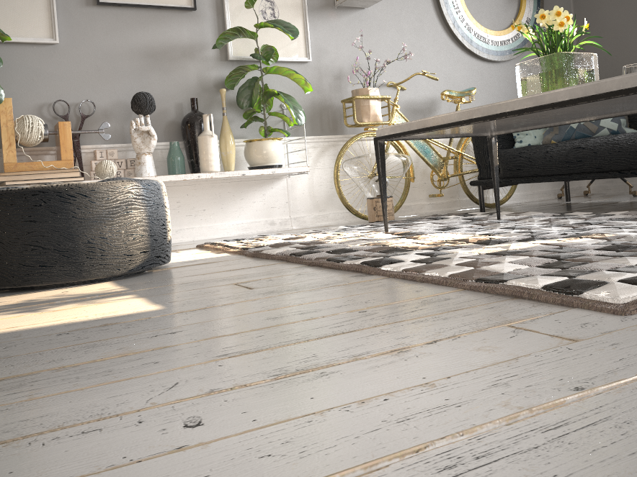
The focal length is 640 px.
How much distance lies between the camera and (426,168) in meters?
4.63

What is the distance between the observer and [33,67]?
3.39m

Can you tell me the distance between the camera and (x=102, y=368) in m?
1.04

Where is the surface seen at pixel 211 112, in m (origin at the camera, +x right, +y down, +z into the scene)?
(-0.66, -0.77, 3.86)

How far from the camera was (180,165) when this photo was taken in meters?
3.59

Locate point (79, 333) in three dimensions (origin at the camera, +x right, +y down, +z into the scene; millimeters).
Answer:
(-493, 195, 1340)

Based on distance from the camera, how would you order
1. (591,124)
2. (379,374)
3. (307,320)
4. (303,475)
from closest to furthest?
(303,475) → (379,374) → (307,320) → (591,124)

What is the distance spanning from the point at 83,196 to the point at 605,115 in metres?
2.05

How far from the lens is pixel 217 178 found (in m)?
3.75

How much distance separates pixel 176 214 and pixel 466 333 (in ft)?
9.66

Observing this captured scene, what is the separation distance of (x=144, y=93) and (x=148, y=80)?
0.82 ft

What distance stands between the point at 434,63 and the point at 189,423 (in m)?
4.29

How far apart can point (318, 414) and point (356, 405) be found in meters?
0.05

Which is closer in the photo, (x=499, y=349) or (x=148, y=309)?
(x=499, y=349)

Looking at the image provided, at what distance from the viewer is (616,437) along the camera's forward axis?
2.07ft

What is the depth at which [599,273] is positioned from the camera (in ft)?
4.47

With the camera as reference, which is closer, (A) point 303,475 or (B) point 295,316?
(A) point 303,475

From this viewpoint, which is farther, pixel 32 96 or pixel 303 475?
pixel 32 96

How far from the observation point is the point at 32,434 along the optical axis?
77 centimetres

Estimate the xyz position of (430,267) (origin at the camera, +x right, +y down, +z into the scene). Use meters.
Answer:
(0.30, 0.08, 1.70)

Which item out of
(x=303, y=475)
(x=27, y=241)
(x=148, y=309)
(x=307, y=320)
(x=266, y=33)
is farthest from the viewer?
(x=266, y=33)

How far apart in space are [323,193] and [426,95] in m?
1.13

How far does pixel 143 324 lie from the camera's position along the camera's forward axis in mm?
1382
